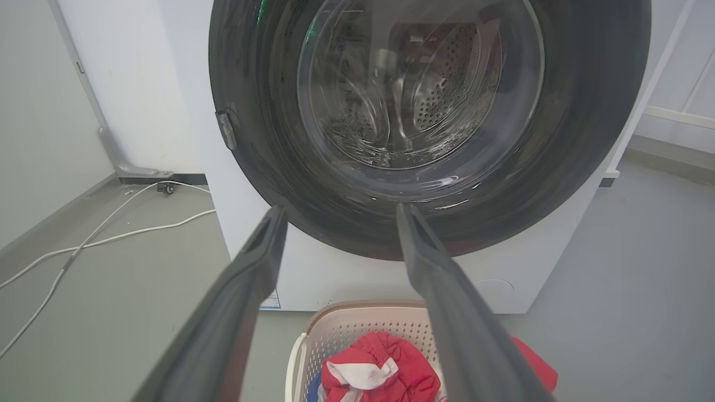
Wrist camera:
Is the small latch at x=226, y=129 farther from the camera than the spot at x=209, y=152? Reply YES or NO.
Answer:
NO
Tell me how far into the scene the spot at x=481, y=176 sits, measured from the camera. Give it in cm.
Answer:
40.7 centimeters
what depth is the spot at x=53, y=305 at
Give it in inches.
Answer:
25.1 inches
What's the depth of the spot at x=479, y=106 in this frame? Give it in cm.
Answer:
39.4 centimeters
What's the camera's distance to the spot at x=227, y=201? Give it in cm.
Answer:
44.3 centimeters
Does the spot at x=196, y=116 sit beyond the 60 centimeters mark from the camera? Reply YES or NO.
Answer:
NO
